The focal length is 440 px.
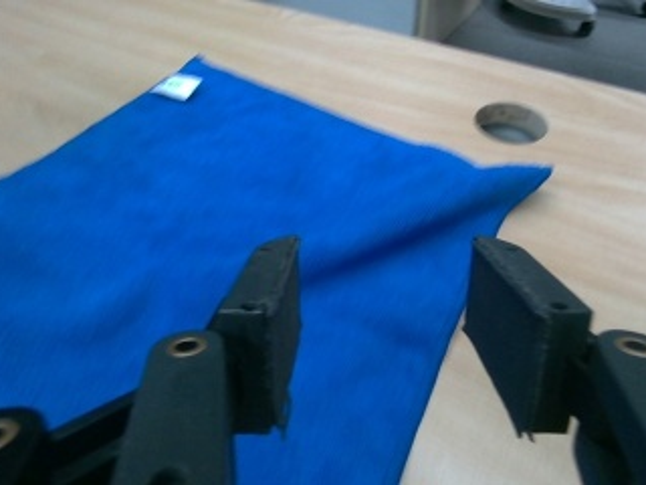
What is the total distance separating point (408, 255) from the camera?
8.88 inches

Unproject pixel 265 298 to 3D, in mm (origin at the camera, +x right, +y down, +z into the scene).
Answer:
(-10, 9, 75)

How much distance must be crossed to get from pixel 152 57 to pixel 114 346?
28.4 cm

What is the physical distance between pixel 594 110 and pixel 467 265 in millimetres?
184

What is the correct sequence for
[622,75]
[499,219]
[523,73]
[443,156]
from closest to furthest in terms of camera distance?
[499,219], [443,156], [523,73], [622,75]

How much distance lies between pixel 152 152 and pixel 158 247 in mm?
88

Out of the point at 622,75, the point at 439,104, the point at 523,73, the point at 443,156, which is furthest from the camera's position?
the point at 622,75

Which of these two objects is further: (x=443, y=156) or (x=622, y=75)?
(x=622, y=75)

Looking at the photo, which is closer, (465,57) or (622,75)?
(465,57)

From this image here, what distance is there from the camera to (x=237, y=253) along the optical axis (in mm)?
235

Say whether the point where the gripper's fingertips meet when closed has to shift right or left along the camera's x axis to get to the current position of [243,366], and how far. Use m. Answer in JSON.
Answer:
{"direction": "left", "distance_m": 0.028}

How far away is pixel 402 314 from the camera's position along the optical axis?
0.203 metres

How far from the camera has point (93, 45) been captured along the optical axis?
409 mm

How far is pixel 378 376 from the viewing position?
0.185 meters

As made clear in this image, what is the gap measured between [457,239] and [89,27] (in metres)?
0.416

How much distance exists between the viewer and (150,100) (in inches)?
13.39

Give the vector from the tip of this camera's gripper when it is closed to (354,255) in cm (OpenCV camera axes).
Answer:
(0.1, 0.0, 11.4)

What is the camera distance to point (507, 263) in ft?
0.269

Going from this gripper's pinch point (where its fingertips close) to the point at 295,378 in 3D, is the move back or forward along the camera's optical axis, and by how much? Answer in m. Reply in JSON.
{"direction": "forward", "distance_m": 0.075}

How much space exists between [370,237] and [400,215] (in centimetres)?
2.2

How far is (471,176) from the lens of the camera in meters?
0.238

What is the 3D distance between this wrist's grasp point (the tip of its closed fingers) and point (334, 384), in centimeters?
9.0

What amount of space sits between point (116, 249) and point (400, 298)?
15.4cm

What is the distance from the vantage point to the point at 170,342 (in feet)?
0.230

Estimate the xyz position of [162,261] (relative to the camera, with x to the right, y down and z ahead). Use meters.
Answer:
(-0.084, 0.010, 0.235)

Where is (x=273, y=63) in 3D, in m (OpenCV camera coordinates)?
(-0.041, -0.150, 0.370)

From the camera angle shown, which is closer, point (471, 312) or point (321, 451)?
point (471, 312)
